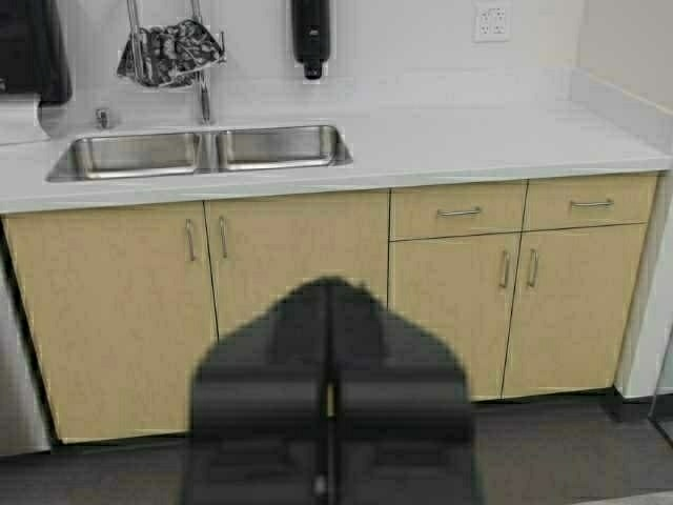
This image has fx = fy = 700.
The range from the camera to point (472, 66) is 2.03 m.
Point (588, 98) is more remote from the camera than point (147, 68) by 0.29 m.
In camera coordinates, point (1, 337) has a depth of 1.66 m.
